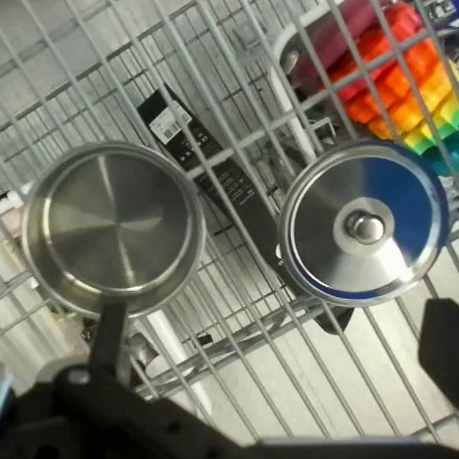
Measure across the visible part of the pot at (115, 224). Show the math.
Physical size ≈ 10.3 cm
Opposite edges: (21, 233), (204, 223)
Size in pixels = √((204 - 21)² + (233 - 223)²) = 183 px
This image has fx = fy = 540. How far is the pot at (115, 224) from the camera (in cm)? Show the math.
Depth = focal length · physical size / size in pixels = 540 · 10.3 / 183 = 30.4 cm
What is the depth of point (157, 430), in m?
0.087
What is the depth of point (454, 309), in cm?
14.7
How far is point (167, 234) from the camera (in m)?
0.316
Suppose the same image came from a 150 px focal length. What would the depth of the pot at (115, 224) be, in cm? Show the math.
Depth = focal length · physical size / size in pixels = 150 · 10.3 / 183 = 8.4 cm
